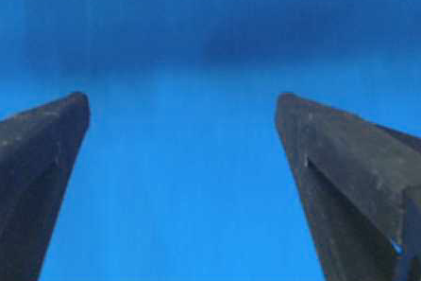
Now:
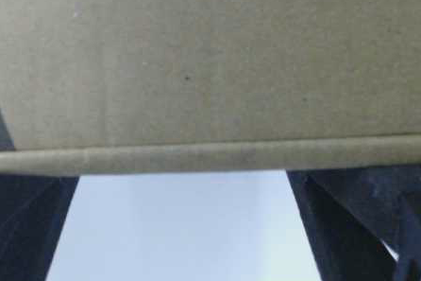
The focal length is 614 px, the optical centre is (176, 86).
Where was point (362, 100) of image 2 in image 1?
out of view
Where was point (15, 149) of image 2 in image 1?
out of view
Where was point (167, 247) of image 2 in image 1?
out of view
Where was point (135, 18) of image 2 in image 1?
out of view
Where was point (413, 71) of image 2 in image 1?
out of view
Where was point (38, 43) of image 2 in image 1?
out of view
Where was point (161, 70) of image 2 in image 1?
out of view
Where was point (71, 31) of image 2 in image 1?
out of view
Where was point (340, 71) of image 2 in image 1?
out of view
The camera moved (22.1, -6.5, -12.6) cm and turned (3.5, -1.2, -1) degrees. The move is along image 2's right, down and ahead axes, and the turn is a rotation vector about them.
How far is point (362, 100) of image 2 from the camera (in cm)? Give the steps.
Match in image 1: out of view, so can't triangulate
Estimated depth ≈ 9.4 cm
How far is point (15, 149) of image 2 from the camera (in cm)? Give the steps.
Match in image 1: out of view, so can't triangulate
Estimated depth ≈ 9.8 cm
